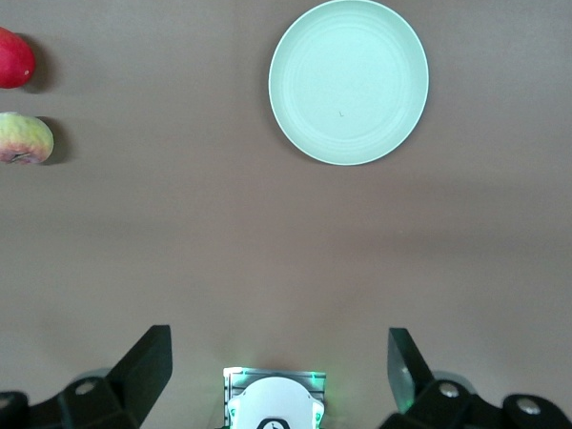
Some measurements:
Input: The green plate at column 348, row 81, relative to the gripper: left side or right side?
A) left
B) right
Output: B
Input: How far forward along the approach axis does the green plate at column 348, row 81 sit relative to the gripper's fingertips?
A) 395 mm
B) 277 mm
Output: A
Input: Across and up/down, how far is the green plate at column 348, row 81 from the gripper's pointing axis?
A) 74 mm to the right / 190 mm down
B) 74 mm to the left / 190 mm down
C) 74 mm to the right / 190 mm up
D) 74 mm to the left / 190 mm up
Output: C
